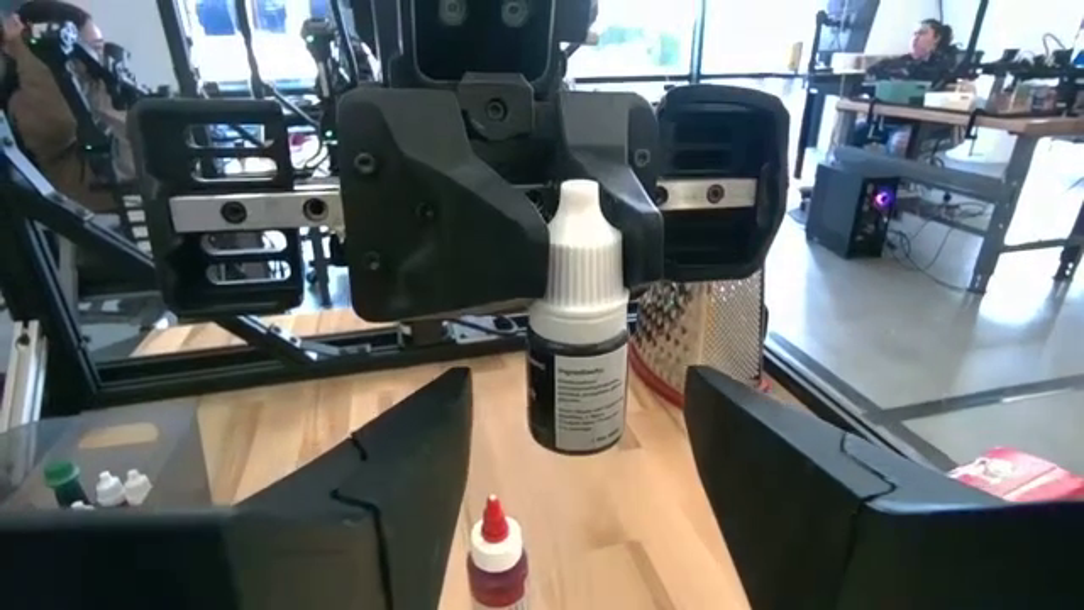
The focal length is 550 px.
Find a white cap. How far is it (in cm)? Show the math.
Position in the image: (578, 316)
Opposite edges: (579, 180), (579, 343)
Size in the image = 343 - 180 = 163 px
Physical size ~ 2.7 cm
Depth = focal length * physical size / size in the image = 550 * 2.7 / 163 = 9.1 cm
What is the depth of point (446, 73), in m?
0.169
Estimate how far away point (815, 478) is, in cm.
6.7
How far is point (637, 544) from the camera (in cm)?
40.4
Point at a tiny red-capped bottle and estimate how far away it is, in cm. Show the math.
Position in the image: (498, 556)
Opposite edges: (470, 552), (525, 552)
Size in the image = 525 - 470 = 55 px
Physical size ~ 3.0 cm
Depth = focal length * physical size / size in the image = 550 * 3.0 / 55 = 30.0 cm
